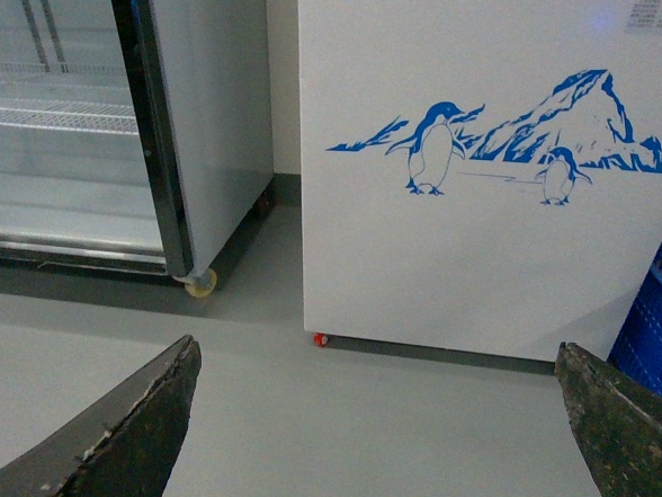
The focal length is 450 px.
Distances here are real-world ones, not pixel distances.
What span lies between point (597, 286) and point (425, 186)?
307mm

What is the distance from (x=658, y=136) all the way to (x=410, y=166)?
30.4cm

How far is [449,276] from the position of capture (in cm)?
70.2

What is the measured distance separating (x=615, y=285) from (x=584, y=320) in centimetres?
7.4

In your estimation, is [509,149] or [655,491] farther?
[509,149]

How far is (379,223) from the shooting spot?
0.677m

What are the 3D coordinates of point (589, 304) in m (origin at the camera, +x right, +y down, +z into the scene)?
(0.401, 0.087, 0.684)

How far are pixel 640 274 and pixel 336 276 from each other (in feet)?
1.492

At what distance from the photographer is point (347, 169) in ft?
2.105

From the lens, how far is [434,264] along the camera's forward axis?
696 millimetres

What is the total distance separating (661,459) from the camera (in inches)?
2.74

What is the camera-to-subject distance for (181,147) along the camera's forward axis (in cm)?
73.0

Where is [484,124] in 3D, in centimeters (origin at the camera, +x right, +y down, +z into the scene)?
(19.8, -15.9, 57.8)

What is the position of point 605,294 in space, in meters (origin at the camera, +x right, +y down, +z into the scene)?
(0.417, 0.070, 0.671)

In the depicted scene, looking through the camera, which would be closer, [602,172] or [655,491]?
[655,491]

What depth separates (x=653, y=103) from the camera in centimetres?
53.1

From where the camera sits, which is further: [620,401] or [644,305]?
[644,305]

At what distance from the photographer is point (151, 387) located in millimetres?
79

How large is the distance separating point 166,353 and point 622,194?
0.658m

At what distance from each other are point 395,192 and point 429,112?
0.120 m

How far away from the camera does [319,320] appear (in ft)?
2.636
